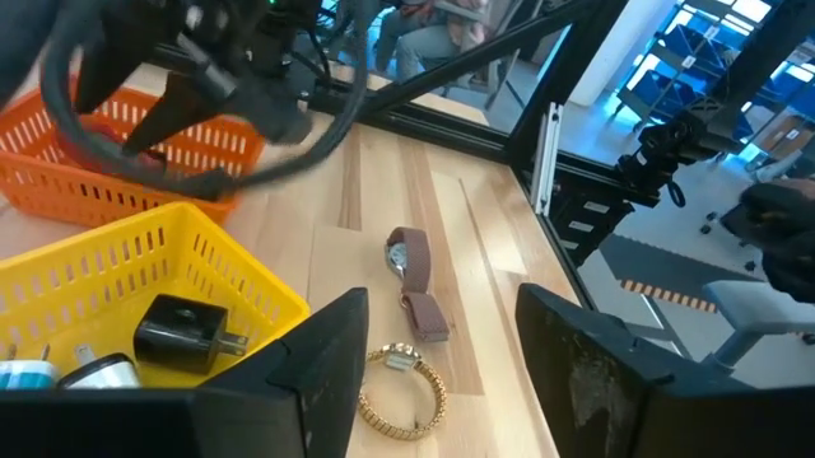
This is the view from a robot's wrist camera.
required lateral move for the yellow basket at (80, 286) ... Left.
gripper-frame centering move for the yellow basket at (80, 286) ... 19 centimeters to the left, 5 centimeters down.
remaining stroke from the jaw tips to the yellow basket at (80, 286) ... 10 centimeters.
